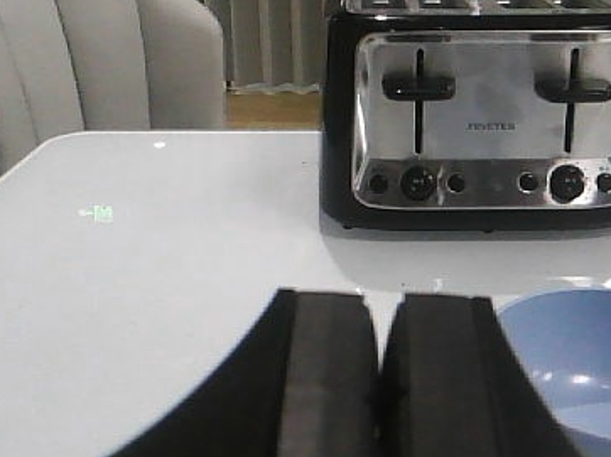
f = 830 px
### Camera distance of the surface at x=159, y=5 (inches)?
62.6 inches from the camera.

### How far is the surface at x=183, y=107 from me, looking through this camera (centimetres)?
I'd say 165.7 centimetres.

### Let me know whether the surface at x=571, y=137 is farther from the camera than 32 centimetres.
Yes.

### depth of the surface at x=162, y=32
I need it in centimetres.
It's 160.1 centimetres away.

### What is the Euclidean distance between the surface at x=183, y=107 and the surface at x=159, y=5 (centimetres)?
Roughly 20.0 centimetres in a straight line.

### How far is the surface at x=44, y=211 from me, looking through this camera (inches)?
Approximately 28.6 inches.

